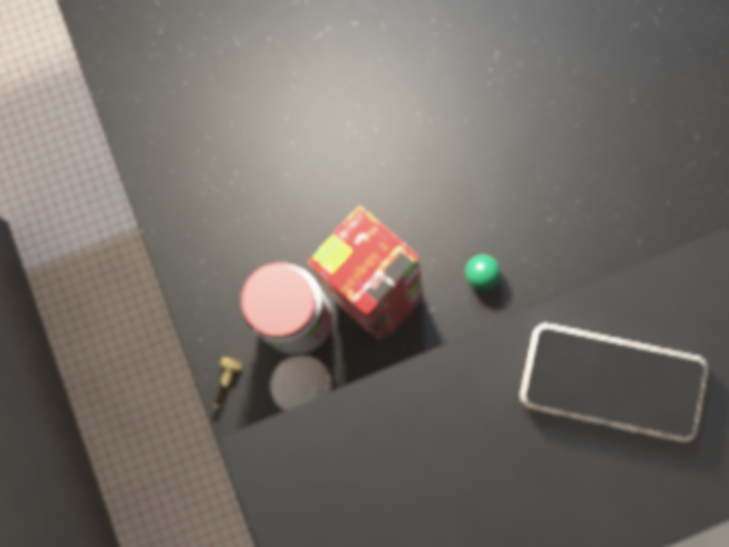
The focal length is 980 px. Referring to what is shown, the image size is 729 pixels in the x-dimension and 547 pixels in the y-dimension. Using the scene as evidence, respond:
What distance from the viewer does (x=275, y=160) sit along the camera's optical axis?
3.914 ft

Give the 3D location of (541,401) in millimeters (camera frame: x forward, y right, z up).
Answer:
(825, 152, -110)

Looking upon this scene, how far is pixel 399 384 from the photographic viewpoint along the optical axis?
33.32 inches

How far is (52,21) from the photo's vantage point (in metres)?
1.946

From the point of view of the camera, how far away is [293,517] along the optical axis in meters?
0.832

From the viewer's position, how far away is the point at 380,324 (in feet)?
3.376

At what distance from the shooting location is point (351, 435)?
0.841 meters

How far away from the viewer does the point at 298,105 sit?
1.204m

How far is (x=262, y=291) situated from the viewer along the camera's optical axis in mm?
1028

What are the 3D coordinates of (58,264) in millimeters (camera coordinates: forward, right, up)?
(1850, -559, 14)

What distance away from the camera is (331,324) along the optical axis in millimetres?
1140

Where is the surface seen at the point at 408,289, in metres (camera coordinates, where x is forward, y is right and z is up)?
(1.017, 0.046, -0.017)
